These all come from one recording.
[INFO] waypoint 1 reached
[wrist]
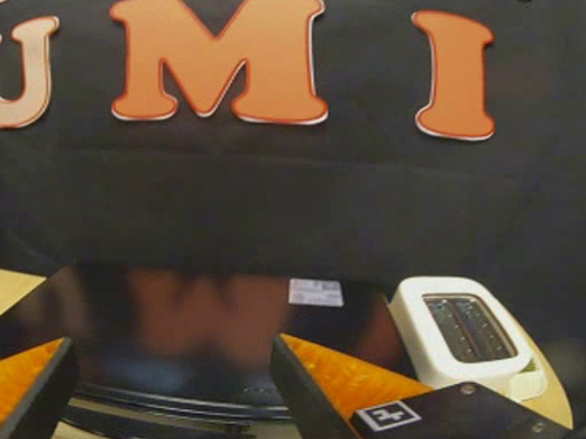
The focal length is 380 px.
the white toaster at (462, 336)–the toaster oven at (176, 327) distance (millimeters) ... 295
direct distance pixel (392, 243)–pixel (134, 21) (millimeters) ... 652
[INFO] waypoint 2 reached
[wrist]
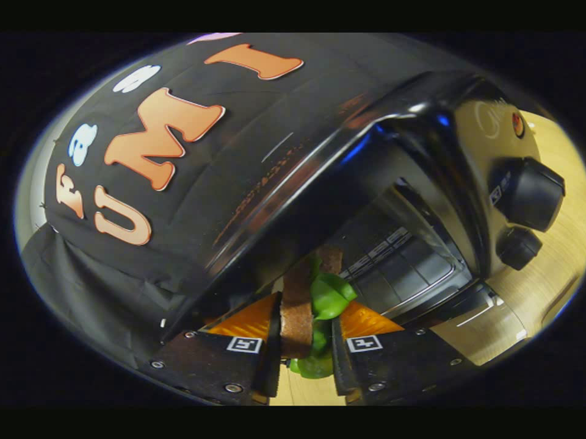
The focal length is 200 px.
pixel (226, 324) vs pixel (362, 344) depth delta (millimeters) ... 29
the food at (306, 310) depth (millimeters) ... 98
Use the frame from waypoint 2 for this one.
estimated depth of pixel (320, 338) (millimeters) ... 92
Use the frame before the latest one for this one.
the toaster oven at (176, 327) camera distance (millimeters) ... 292
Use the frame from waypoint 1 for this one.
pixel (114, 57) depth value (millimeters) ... 560
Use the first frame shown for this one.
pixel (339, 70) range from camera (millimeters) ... 579
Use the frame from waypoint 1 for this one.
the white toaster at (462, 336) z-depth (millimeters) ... 357
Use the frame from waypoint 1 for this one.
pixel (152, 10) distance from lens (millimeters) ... 526
